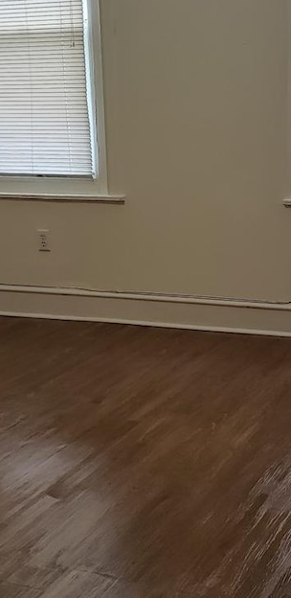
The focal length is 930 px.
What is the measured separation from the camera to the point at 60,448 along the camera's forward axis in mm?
3512

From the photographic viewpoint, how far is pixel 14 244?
5.43m

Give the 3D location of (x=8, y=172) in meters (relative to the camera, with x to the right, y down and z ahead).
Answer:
(-0.79, -0.73, 5.37)

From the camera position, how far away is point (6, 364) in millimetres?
4570

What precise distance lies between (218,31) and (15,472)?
249 centimetres

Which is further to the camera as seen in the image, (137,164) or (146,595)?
(137,164)

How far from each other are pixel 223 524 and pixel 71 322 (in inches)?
101

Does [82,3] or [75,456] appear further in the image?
[82,3]

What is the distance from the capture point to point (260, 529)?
281 cm

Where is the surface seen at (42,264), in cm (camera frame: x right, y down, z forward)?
(-59, -20, 538)

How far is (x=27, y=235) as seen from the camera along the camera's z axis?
5373 millimetres

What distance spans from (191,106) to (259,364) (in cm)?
139

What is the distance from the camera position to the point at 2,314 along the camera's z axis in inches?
217

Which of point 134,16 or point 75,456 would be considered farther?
point 134,16

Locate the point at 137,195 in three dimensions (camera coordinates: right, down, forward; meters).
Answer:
(-0.04, -0.56, 5.01)

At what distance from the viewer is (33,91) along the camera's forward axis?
5.18 meters

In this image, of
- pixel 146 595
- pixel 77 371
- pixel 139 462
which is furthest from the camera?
pixel 77 371

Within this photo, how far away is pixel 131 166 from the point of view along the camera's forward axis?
4.99 meters

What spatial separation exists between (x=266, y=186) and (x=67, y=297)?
4.45 ft

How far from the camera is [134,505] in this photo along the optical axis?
3.01 m

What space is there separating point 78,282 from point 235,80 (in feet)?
4.79

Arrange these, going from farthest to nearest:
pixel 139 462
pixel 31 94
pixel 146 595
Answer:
pixel 31 94
pixel 139 462
pixel 146 595

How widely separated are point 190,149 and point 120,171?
0.44m
